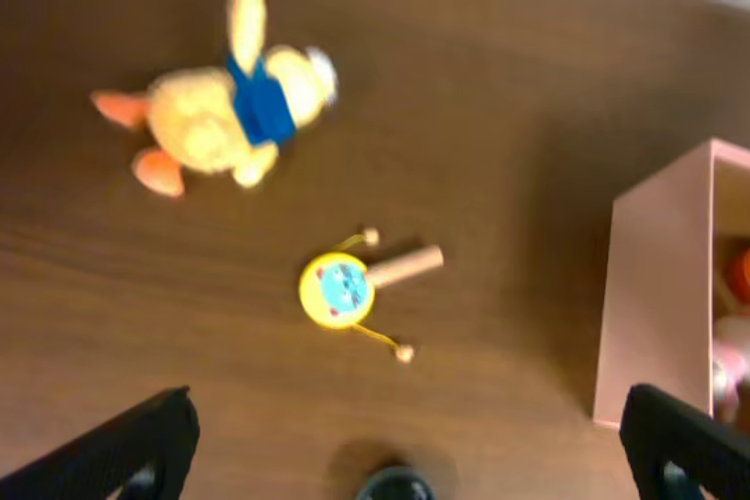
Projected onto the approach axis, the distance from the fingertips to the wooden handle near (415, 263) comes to 21.6 cm.
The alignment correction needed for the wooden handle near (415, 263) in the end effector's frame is 0.3 cm right and 7.8 cm down.
